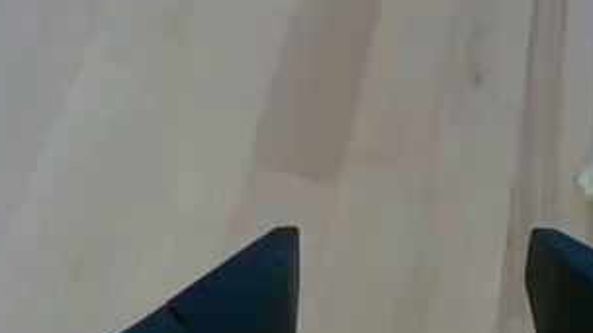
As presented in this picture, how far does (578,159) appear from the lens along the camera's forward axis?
352 mm

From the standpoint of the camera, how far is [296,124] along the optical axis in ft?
1.091

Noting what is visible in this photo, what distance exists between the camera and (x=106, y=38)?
0.332m

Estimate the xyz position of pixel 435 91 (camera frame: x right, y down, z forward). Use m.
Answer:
(0.079, -0.043, 0.352)

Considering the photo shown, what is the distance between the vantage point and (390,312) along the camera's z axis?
30.7 cm

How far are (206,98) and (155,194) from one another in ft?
0.184

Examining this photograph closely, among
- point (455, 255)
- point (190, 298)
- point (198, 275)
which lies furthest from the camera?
point (455, 255)

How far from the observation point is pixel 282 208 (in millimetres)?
317

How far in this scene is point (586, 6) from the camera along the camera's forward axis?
1.282 feet

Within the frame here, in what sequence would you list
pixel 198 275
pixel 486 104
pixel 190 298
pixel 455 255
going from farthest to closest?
pixel 486 104
pixel 455 255
pixel 198 275
pixel 190 298

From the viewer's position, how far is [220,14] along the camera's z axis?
13.66 inches

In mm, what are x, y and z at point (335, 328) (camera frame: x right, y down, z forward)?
(19, 76, 301)

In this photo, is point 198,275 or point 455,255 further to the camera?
point 455,255

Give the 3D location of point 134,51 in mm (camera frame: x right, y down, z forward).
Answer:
(-82, -59, 332)

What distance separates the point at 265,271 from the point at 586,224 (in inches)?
11.94

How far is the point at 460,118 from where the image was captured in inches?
13.74

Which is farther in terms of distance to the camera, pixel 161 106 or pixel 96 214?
pixel 161 106

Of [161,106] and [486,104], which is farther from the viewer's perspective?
[486,104]

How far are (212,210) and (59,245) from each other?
0.069 m

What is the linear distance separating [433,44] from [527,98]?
0.064 m

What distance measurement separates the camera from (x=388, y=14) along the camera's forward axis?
1.194ft

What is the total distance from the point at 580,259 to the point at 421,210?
24.2 centimetres

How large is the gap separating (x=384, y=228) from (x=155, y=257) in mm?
112
